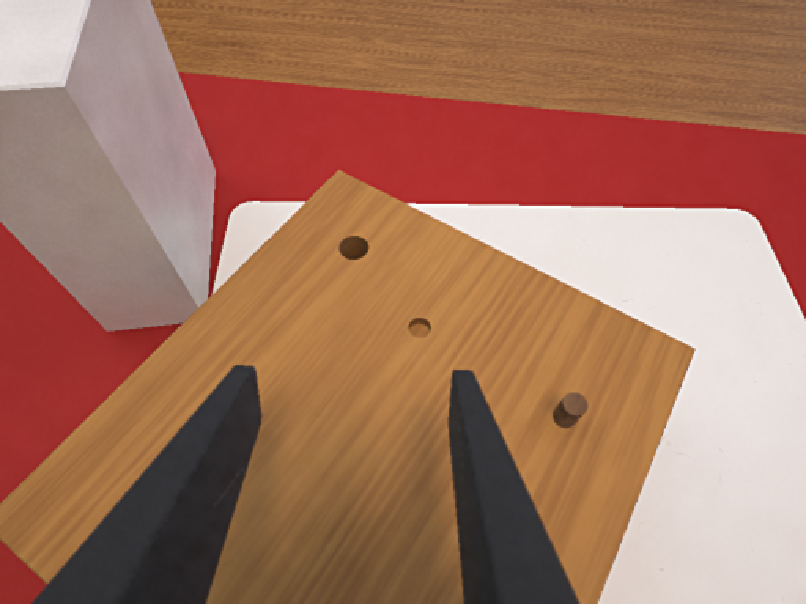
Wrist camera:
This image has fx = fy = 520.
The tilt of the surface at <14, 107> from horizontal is 90°.
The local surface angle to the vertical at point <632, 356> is 90°.
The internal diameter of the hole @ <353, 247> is 0.012 m.
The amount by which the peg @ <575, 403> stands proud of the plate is 0.012 m.
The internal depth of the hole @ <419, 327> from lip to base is 0.004 m.
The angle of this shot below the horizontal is 58°.
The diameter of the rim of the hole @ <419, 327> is 0.008 m.
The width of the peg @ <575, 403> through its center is 0.008 m.
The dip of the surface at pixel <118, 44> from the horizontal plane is 90°.
